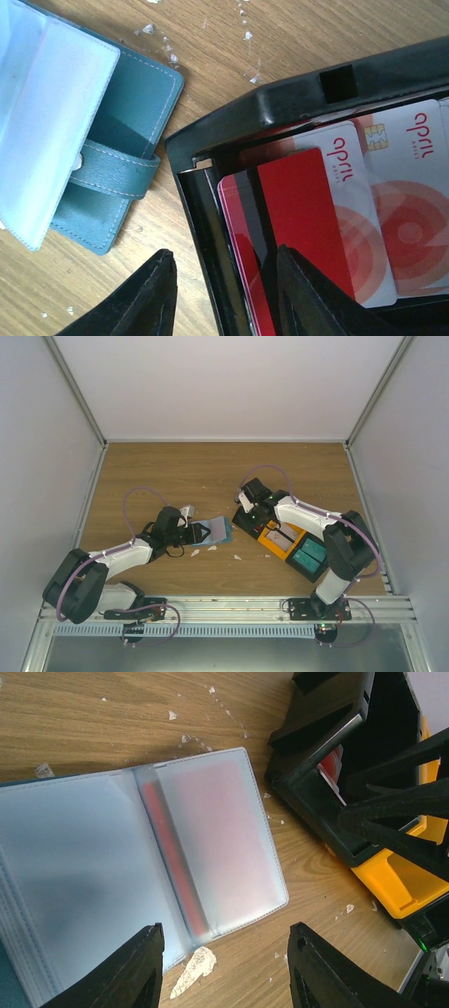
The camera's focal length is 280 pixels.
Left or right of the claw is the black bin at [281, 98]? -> Right.
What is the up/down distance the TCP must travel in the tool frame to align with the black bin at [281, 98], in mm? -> Up 60 millimetres.
